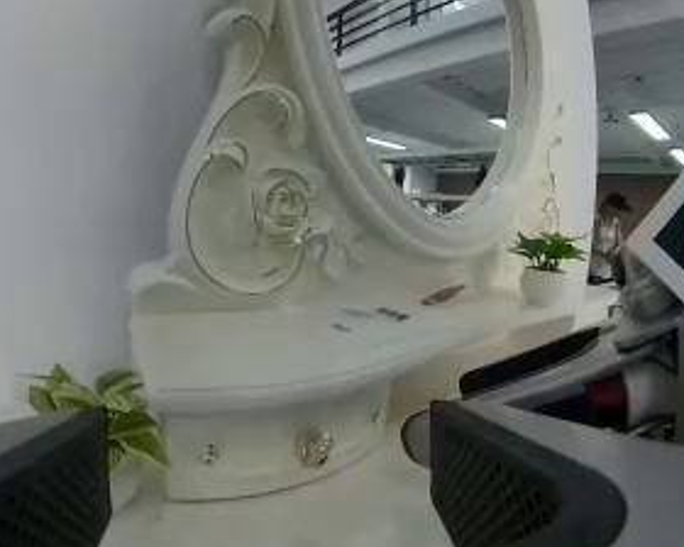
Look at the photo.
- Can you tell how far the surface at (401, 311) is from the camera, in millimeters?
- 367 mm.
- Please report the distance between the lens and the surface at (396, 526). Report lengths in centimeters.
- 22.1 cm.
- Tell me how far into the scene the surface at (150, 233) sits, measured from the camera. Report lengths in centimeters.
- 31.1 cm.
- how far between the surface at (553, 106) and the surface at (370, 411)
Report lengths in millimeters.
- 609 mm.
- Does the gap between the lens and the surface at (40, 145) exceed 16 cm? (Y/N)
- Y.
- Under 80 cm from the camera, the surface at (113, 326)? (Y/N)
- Y.
